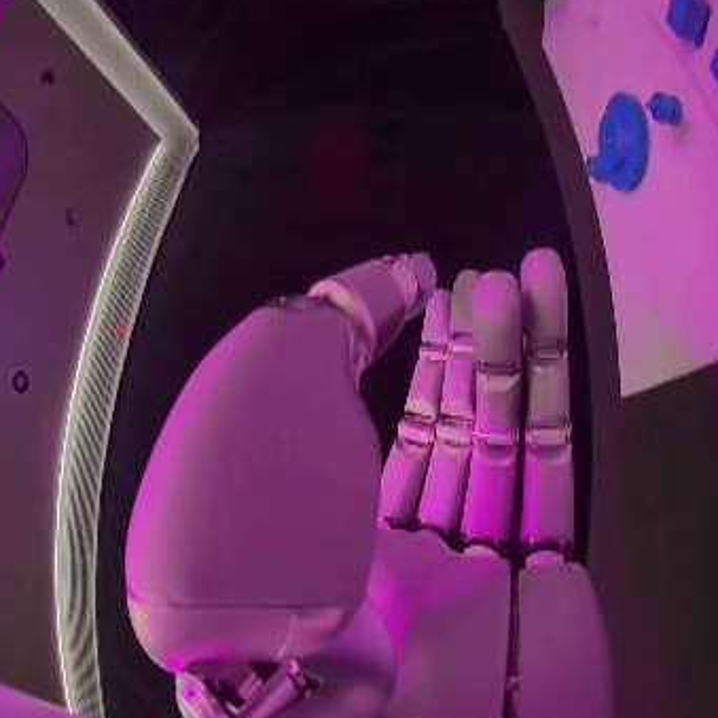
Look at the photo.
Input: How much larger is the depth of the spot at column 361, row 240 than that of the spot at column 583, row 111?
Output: Around 51.3 cm
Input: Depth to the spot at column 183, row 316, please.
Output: Around 98.2 cm
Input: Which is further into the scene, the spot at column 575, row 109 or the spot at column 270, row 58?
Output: The spot at column 270, row 58
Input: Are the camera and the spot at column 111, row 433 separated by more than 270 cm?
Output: No
